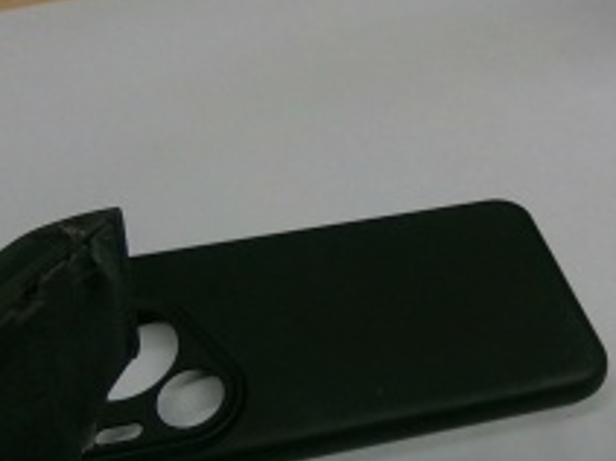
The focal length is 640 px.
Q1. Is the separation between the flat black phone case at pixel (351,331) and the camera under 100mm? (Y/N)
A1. N

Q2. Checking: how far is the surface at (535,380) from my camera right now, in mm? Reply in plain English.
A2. About 166mm.

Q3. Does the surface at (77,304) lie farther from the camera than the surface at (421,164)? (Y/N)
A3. N

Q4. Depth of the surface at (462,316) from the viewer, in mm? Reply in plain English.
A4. About 182mm from the camera.

